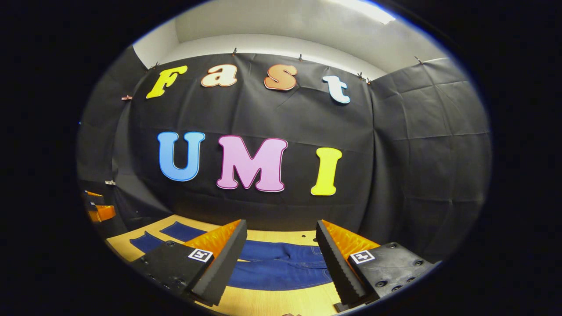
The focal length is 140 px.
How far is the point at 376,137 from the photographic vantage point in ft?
2.698

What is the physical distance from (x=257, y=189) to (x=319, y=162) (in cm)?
36.1

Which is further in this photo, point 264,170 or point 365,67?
point 365,67

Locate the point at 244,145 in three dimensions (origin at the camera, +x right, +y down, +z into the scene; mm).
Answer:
(-184, -92, 670)

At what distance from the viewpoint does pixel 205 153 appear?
64.8 cm

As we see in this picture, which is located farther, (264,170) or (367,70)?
(367,70)

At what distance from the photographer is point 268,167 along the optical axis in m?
0.684

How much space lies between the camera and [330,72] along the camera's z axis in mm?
818

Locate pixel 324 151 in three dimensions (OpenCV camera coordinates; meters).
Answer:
(0.233, -0.061, 0.737)

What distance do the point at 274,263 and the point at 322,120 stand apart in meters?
0.832

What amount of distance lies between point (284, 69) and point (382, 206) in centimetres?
124.2

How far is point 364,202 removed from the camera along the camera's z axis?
797 mm

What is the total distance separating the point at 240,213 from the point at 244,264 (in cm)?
33.9

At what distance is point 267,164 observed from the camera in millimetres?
683

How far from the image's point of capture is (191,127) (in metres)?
0.635

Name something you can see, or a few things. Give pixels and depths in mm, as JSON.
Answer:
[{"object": "jeans", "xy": [281, 263], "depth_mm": 410}, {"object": "cuffs", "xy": [175, 229], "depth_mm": 502}]

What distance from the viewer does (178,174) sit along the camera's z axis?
0.616 meters
